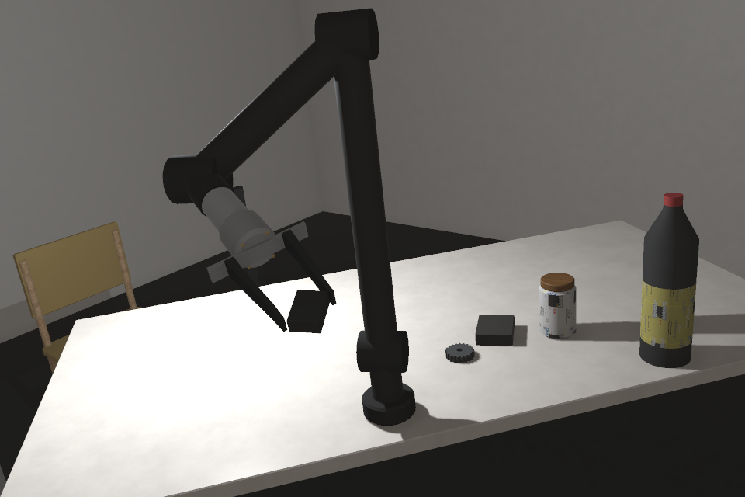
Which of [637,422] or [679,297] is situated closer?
[679,297]

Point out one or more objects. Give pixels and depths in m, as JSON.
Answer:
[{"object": "block", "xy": [308, 311], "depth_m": 0.735}, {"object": "bottle", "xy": [669, 286], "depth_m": 1.150}]

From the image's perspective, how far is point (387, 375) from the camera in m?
1.110

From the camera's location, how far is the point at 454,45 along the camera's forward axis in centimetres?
428.3

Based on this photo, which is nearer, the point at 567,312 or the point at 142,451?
the point at 142,451

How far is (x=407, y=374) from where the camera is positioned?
1.273 meters

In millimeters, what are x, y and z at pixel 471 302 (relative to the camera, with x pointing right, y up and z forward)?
(228, -124, 1541)

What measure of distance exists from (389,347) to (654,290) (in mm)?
481

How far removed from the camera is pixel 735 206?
11.503 feet

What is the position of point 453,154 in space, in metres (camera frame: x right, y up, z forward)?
(0.554, 0.639, 4.566)

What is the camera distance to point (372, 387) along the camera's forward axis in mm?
1133

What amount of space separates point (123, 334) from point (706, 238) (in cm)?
319.9

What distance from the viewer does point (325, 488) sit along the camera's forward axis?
237.4 centimetres

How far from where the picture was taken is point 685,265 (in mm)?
1134

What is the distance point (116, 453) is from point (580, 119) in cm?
340.3

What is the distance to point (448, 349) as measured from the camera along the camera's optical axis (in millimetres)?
1320

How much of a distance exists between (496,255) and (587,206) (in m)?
2.463

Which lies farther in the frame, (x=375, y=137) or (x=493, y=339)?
(x=493, y=339)
